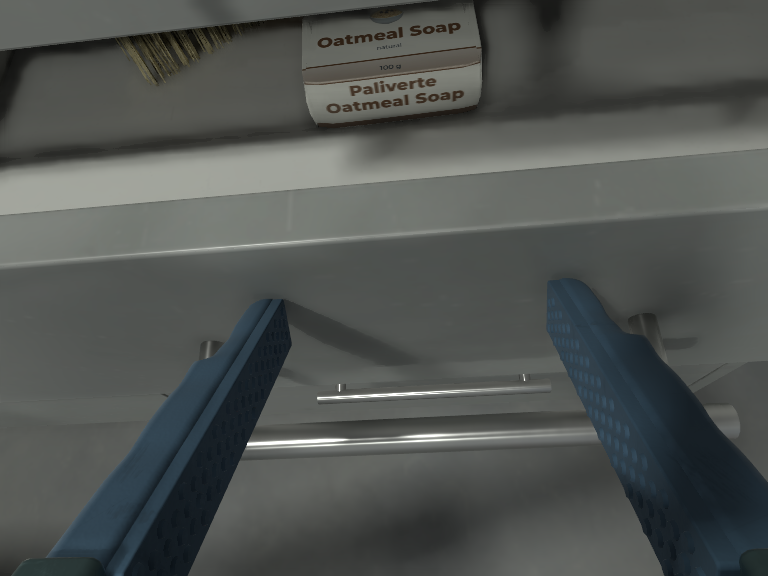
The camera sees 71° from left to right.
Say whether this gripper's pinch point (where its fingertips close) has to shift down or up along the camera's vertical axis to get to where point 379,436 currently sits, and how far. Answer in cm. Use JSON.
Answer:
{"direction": "down", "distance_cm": 4.2}

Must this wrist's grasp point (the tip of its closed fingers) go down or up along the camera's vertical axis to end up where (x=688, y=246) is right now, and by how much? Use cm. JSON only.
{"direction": "up", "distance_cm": 1.9}

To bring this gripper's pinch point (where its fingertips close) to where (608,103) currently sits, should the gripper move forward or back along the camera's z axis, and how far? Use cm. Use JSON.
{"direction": "forward", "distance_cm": 11.2}

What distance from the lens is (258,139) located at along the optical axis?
0.30 m

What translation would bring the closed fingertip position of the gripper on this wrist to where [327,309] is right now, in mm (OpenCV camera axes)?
(-28, -1, 10)

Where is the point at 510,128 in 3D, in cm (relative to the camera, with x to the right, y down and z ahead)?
(6.7, -8.4, 28.0)

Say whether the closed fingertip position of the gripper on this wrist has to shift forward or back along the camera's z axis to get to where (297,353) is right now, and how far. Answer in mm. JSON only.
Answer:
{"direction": "forward", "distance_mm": 52}

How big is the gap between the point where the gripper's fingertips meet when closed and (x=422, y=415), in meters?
0.70

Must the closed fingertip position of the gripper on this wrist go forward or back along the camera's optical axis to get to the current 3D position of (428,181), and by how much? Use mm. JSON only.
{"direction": "back", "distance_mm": 26}

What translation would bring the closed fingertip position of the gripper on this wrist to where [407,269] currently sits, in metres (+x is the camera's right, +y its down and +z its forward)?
(-0.003, -0.013, -0.015)

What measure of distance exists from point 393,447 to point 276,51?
254 millimetres

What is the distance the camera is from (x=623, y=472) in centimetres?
10.2

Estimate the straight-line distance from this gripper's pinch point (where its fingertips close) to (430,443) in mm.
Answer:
45

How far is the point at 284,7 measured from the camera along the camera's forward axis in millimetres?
165

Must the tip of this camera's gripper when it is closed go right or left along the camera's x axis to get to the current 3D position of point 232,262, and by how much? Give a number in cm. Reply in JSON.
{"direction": "left", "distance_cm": 5.1}

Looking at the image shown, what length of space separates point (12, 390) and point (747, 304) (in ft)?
1.05

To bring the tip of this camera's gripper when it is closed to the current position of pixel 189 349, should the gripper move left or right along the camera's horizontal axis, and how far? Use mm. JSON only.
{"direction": "left", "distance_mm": 87}

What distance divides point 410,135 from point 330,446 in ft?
0.57

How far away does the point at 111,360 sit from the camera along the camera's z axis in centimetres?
22.2

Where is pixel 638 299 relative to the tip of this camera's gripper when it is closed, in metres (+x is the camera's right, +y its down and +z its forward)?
(0.075, -0.004, 0.010)
